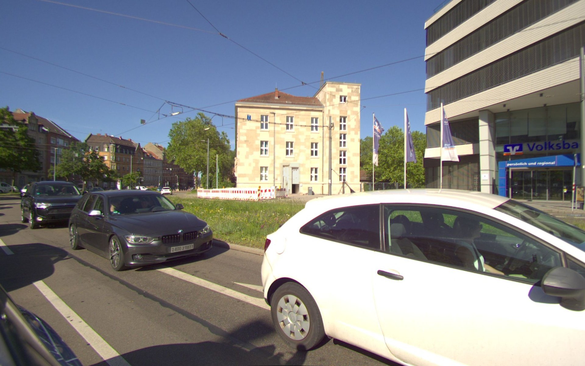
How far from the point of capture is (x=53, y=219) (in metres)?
10.5

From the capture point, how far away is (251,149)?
41868 millimetres

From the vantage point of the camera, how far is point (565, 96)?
79.2 feet

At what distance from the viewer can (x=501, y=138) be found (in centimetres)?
3187

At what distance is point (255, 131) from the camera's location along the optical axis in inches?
1654

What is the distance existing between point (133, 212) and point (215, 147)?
65695 millimetres

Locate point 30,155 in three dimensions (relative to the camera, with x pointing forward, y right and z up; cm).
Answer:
(4713, -3992, 400)

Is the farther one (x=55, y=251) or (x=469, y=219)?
(x=55, y=251)

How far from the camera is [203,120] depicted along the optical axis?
69.9 metres

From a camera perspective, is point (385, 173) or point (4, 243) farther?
point (385, 173)

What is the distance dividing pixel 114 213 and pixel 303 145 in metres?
37.5

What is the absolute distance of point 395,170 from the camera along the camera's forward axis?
6796 centimetres

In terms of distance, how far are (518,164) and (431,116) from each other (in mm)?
10399

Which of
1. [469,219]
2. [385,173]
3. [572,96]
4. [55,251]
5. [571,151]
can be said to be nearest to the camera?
[469,219]

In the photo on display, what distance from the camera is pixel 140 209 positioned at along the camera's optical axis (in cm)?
740

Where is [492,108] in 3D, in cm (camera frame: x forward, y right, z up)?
(2778, 1869, 651)

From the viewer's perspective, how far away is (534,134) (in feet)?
90.4

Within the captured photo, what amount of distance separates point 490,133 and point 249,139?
90.9 ft

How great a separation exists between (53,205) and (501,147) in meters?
34.4

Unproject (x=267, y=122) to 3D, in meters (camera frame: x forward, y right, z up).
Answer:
(46.62, -3.21, 8.92)

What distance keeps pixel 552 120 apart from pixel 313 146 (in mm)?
25868

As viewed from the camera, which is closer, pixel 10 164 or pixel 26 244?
pixel 26 244

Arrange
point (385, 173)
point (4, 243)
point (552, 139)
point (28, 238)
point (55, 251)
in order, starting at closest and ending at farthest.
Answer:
point (55, 251) → point (4, 243) → point (28, 238) → point (552, 139) → point (385, 173)
